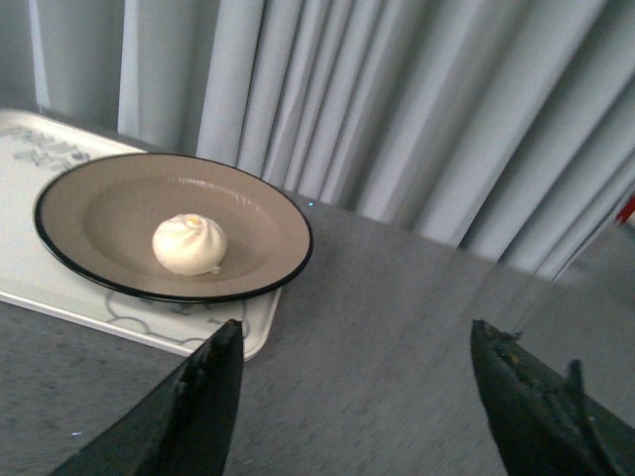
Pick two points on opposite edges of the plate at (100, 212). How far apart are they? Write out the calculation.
Physical span ≈ 22.7 cm
Edge pixels: (34, 214), (311, 242)
Span in the image = √((311 - 34)² + (242 - 214)²) = 278 px
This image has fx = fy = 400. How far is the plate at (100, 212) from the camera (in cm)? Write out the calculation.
Distance from the camera = focal length × physical span / span in the image = 400 × 22.7 / 278 = 32.7 cm
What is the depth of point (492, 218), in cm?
56.5
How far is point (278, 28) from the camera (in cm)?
42.9
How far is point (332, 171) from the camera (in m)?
0.54
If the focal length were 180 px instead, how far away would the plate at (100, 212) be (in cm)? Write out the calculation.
Distance from the camera = focal length × physical span / span in the image = 180 × 22.7 / 278 = 14.7 cm
